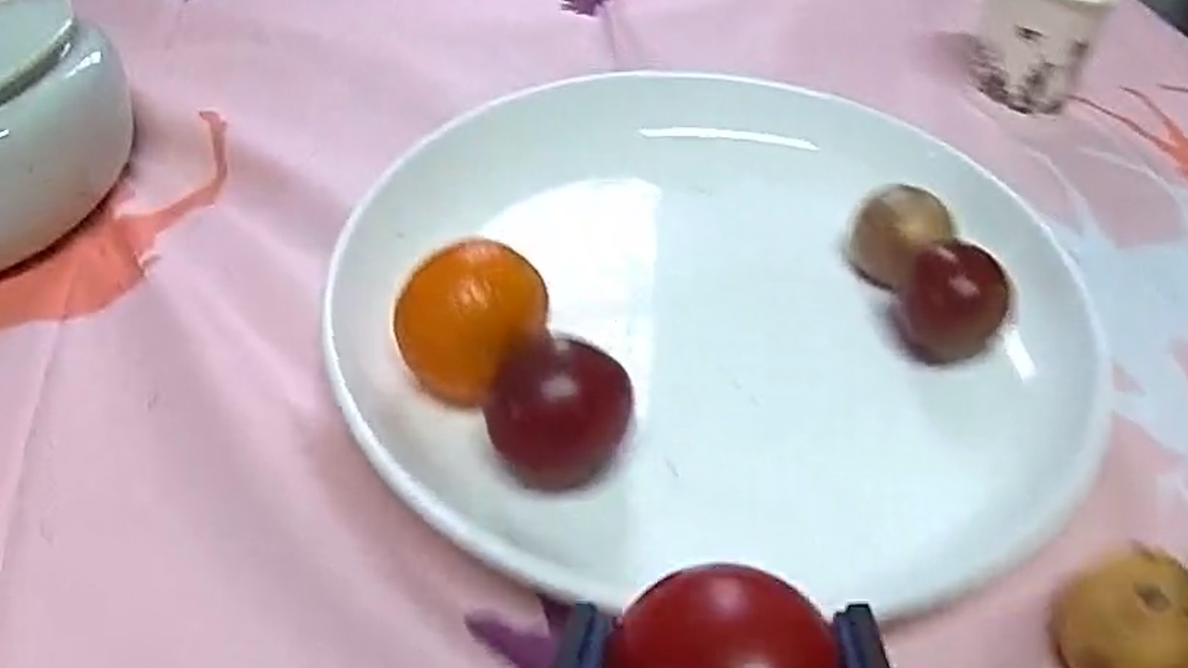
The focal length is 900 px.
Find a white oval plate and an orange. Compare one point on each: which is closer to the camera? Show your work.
White oval plate: pixel (680, 212), depth ≈ 34.0 cm
Orange: pixel (477, 291), depth ≈ 24.3 cm
Depths: 24.3 < 34.0
Answer: orange
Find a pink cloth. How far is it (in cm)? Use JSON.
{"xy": [29, 569], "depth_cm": 20.5}
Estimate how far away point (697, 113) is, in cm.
36.2
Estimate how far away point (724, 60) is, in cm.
42.3
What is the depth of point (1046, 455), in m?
0.262
